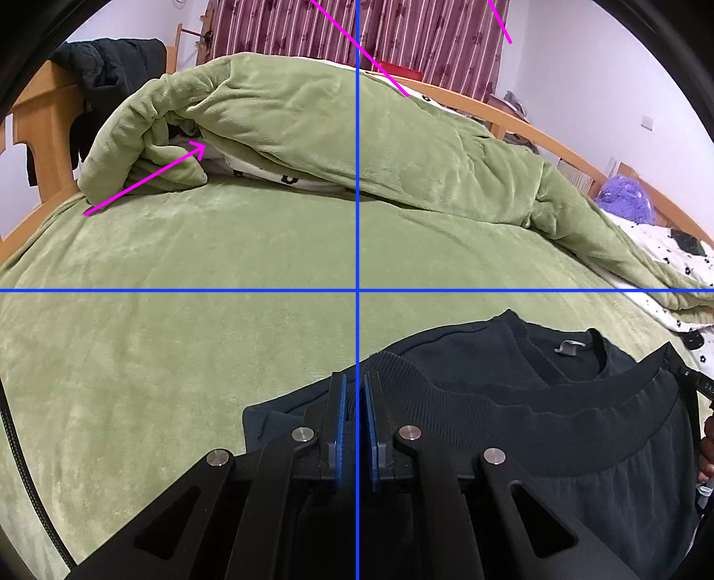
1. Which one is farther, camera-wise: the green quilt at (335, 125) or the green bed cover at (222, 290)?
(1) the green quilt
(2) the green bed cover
1
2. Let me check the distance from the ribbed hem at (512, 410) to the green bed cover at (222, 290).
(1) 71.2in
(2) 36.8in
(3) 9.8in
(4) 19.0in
3
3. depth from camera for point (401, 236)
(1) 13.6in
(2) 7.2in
1
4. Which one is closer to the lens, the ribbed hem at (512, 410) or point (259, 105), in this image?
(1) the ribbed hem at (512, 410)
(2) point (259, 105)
1
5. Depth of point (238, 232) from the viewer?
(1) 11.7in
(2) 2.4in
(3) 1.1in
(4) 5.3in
1
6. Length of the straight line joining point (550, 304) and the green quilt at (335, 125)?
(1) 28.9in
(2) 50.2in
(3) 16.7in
3
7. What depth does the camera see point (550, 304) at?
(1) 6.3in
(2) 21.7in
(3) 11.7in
3
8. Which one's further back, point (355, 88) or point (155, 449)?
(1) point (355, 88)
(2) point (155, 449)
1
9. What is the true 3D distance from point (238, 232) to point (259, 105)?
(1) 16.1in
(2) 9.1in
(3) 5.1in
2
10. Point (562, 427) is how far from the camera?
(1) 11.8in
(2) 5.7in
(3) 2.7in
2
